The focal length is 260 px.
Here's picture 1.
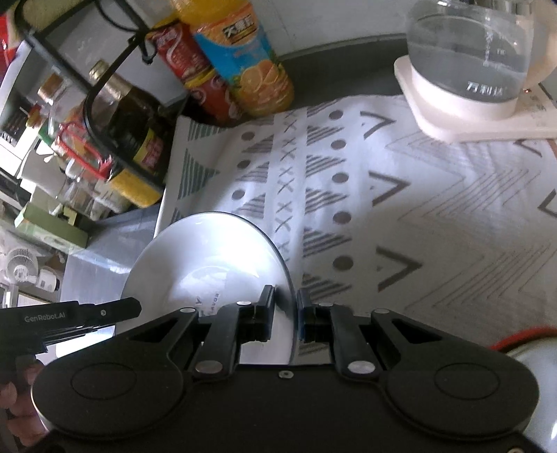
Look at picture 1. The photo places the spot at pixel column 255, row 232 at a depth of 15.1 centimeters.
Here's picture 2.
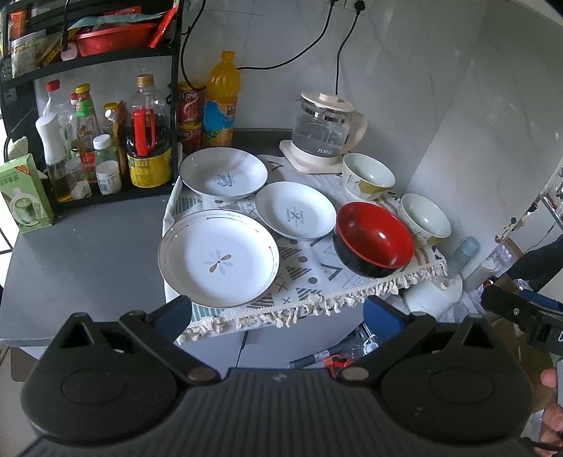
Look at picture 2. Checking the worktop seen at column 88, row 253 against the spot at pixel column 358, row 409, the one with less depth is the spot at pixel column 358, row 409.
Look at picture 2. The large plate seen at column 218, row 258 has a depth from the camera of 44.8 centimeters.
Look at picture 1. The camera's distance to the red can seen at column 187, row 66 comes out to 28.2 centimeters.
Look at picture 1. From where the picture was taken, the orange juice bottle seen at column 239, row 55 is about 24.9 centimeters away.
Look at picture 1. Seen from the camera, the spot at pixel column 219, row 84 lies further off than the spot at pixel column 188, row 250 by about 12.7 centimeters.
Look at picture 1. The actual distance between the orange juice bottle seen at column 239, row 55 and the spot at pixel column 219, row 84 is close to 7.8 centimeters.
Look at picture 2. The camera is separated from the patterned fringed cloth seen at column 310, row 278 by 46.7 centimeters.
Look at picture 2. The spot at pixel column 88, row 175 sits 46.3 centimeters from the camera.
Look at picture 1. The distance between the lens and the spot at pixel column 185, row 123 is 31.8 centimeters.
